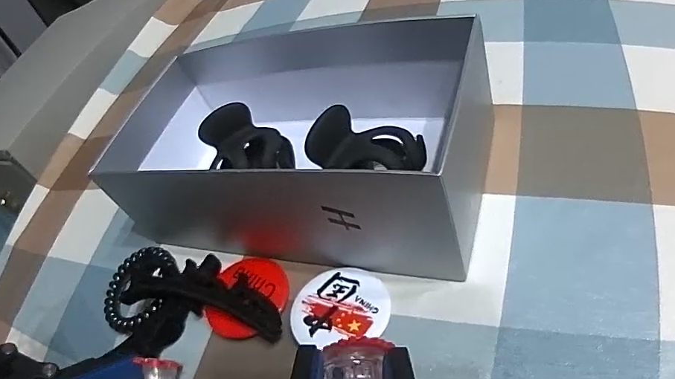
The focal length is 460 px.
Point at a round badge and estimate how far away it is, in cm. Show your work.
Location: (338, 304)
Edges: (289, 316), (388, 295)
Apparent size = sqrt((388 - 289)**2 + (316 - 295)**2) = 101 px
True size ~ 4.2 cm
Depth = focal length * true size / apparent size = 460 * 4.2 / 101 = 19.1 cm
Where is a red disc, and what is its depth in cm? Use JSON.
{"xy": [264, 274], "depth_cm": 20.8}
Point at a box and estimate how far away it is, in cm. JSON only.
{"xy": [417, 76], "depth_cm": 21.4}
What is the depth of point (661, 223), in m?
0.162
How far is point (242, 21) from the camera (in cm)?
40.0
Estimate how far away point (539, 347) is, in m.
0.155
